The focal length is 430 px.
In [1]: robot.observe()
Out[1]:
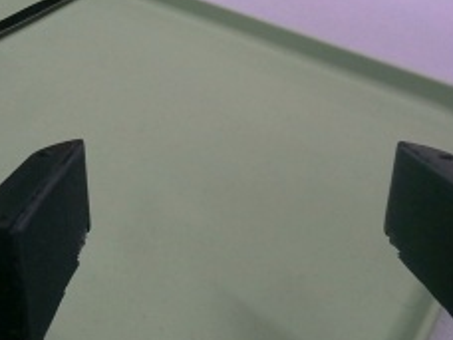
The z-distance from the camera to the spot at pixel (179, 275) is 160 millimetres.
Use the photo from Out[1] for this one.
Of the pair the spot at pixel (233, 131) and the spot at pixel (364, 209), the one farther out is the spot at pixel (233, 131).
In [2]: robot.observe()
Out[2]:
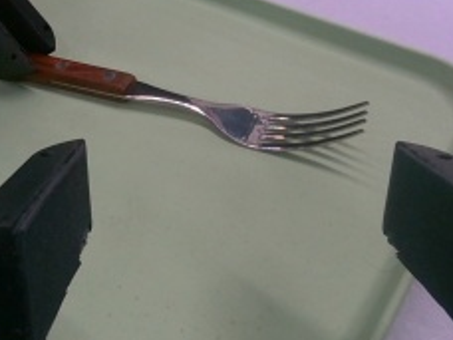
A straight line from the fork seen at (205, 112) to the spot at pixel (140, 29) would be 84 millimetres long.
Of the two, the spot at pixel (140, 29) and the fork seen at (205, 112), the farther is the spot at pixel (140, 29).
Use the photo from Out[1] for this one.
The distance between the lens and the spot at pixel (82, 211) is 93 millimetres.
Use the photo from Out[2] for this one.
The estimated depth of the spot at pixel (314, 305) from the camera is 145 millimetres.
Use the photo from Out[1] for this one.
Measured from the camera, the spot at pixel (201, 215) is 178 millimetres away.
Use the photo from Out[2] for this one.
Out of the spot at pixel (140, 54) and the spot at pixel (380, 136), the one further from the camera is the spot at pixel (140, 54).
